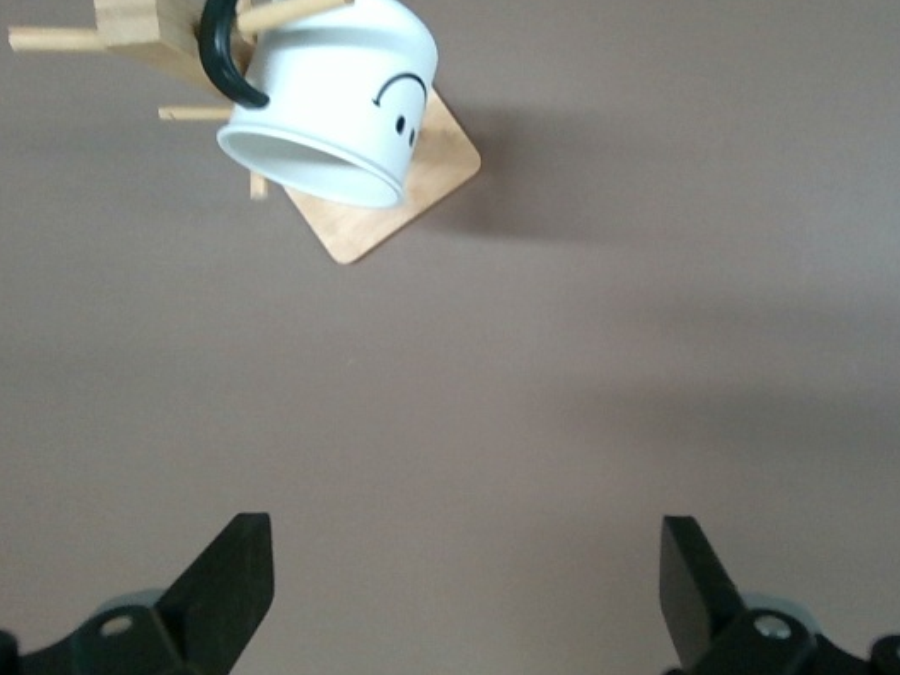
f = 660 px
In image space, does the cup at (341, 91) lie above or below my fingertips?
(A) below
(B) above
(B)
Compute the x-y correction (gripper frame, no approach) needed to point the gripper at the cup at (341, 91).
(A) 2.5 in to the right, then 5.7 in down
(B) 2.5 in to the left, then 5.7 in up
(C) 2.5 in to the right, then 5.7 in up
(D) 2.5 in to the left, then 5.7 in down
(B)
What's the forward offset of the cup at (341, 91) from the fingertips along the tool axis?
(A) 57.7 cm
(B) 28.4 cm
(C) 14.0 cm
(C)
